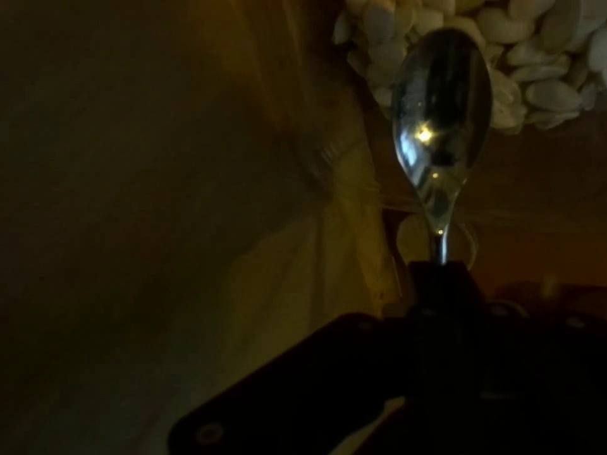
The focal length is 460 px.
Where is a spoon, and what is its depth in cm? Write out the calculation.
Location: (444, 102)
Edges: (391, 119), (484, 140)
Size in pixels = √((484 − 391)² + (140 − 119)²) = 95 px
True size ≈ 3.1 cm
Depth = focal length × true size ÷ size in pixels = 460 × 3.1 ÷ 95 = 15.0 cm
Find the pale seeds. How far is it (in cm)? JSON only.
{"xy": [549, 57], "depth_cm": 16.9}
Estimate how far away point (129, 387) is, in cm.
14.8
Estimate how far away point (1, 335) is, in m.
0.112
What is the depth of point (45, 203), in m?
0.116
